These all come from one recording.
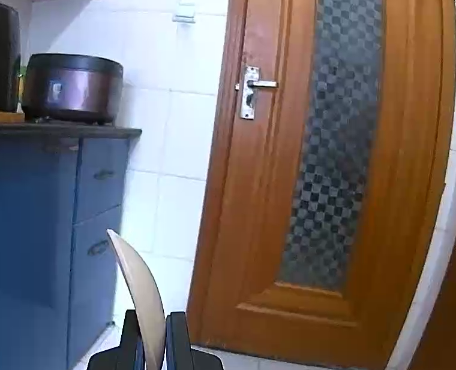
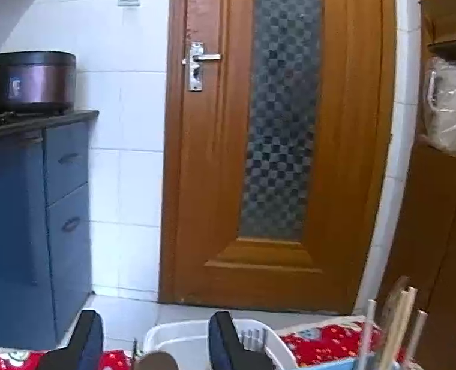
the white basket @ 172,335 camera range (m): 0.34
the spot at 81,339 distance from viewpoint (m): 0.09
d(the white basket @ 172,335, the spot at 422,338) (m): 1.00
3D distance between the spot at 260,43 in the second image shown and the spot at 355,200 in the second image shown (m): 0.69
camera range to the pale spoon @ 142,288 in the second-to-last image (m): 0.11
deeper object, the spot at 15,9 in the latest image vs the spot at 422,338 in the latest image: spot at 15,9 in the latest image
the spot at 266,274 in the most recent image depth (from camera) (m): 1.47
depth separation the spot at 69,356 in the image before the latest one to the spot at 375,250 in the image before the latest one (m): 0.28
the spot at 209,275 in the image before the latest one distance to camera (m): 1.30
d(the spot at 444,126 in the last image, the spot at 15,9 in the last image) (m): 1.63
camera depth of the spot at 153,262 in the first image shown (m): 1.34
